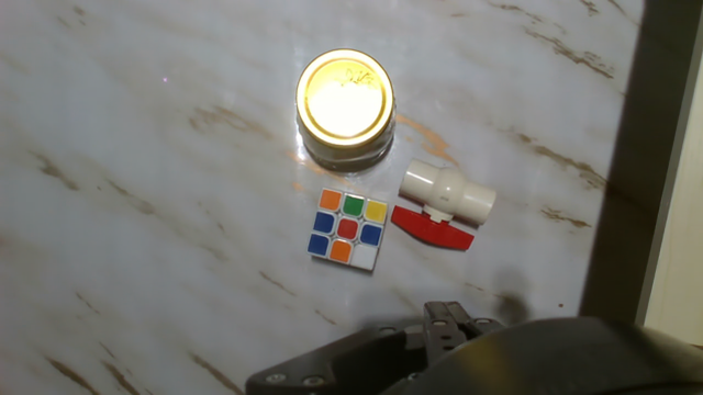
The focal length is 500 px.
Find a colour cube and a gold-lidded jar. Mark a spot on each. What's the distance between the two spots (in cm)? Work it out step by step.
Colour cube: pixel (349, 217), depth ≈ 38.7 cm
Gold-lidded jar: pixel (345, 100), depth ≈ 35.9 cm
Gap across the image ≈ 8.6 cm
Depth gap = 38.7 − 35.9 = 2.8 cm
Total distance = √(gap across the image² + depth gap²) = √(8.6² + 2.8²) = 9.0 cm
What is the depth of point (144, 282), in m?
0.441
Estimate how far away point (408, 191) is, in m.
0.420
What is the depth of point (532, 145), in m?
0.445
